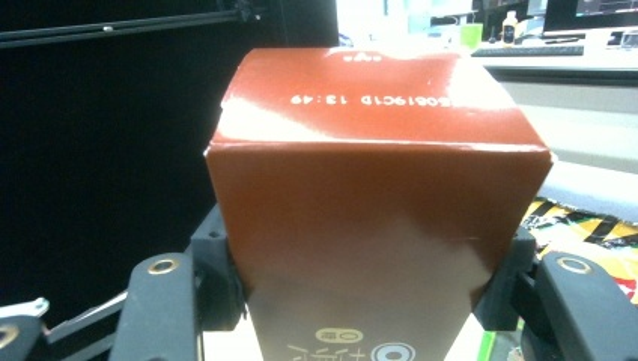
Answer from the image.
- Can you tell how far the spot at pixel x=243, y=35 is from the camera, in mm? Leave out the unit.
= 1356
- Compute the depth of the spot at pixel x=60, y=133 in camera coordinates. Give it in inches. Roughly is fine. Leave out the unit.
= 40
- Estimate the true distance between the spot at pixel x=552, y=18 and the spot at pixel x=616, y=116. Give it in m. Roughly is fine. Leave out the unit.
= 0.58
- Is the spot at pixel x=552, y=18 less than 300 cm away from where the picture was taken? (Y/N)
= Y
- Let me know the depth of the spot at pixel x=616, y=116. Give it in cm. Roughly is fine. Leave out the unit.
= 121
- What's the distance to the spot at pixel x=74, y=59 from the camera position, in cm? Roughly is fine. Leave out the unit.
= 100
